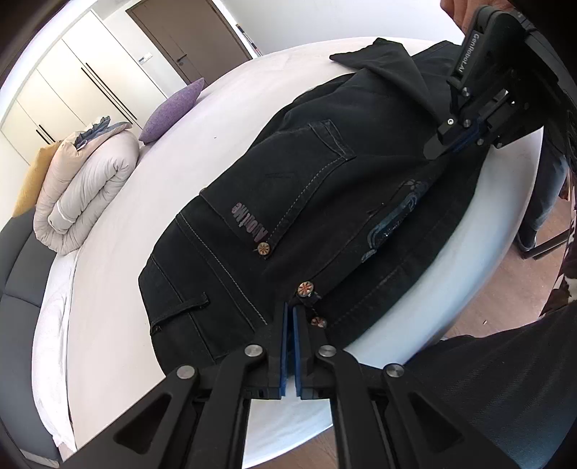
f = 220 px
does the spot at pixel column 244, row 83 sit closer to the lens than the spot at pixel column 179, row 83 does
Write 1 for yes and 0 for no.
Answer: 1
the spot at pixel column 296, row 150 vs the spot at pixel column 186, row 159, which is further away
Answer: the spot at pixel column 186, row 159
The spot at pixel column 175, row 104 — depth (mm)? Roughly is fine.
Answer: around 777 millimetres
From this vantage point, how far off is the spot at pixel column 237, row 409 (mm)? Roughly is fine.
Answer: around 51 millimetres
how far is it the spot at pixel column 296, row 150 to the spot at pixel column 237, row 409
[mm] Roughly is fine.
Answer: around 219 millimetres
